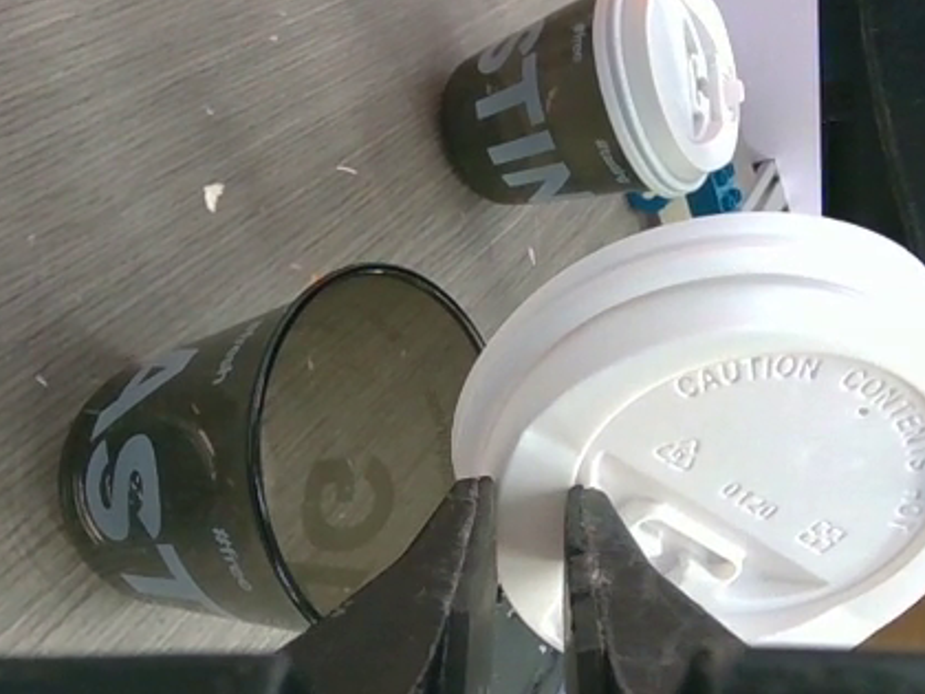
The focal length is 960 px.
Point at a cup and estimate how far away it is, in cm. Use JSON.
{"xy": [595, 106], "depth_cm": 34.5}
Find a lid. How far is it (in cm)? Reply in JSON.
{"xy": [672, 89], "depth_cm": 34.9}
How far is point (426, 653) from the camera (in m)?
0.08
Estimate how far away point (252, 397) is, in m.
0.18
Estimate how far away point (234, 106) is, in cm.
30.7
